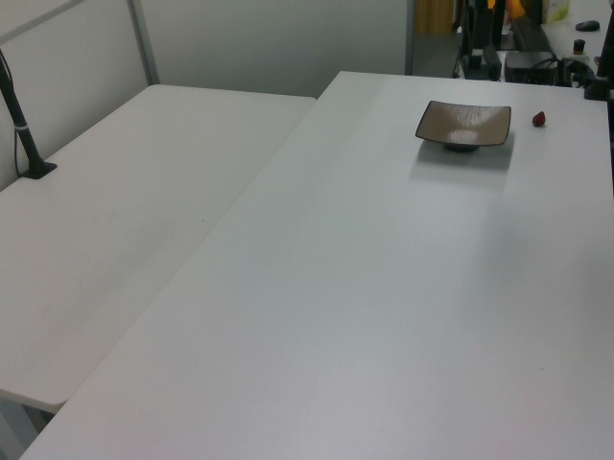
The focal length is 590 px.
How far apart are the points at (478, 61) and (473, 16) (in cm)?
7.6
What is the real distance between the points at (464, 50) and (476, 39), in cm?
12.7
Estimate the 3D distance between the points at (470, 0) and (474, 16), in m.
0.054
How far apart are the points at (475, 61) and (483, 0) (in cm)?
10.0
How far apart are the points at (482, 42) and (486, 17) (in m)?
0.040
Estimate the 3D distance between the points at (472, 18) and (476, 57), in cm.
6.6
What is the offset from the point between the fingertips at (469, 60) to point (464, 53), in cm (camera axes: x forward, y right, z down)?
3.6, 0.1, -2.5
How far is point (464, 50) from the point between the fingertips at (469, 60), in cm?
4.4
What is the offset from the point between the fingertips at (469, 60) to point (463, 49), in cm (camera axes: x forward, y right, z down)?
3.2, -0.2, -3.1
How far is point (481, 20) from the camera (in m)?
0.969
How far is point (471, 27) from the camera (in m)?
1.007
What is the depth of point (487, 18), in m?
0.967
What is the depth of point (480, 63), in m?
1.027
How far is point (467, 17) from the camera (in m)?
1.015
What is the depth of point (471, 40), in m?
1.006
